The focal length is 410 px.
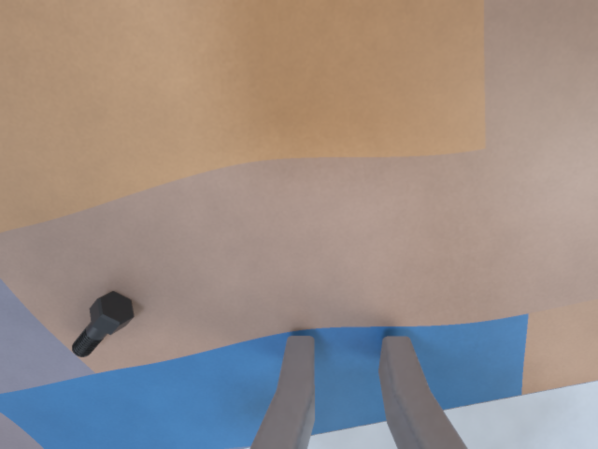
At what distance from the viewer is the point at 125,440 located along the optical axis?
0.16 meters

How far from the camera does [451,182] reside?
0.09 meters

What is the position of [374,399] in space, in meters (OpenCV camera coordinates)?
(0.026, 0.061, 0.143)

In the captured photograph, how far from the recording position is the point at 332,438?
159mm

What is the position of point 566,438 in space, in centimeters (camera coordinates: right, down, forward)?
(10.2, 8.1, 15.6)

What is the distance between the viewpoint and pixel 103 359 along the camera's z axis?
0.13 metres

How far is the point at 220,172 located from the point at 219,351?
0.209ft

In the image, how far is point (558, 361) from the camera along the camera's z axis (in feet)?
0.42

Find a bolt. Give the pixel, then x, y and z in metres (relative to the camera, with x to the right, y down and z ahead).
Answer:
(104, 322), at (-0.051, 0.026, 0.107)

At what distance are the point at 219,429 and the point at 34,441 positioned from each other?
0.251 ft

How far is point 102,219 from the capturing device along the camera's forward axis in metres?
0.10

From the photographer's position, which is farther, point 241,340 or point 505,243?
point 241,340

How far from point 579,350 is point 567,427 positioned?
0.05m

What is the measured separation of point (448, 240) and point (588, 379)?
8.1 cm

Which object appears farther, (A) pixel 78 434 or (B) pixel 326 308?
(A) pixel 78 434

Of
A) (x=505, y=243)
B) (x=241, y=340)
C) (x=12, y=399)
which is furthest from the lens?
(x=12, y=399)

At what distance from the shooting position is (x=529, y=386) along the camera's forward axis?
0.451ft

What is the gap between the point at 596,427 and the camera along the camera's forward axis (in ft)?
0.50
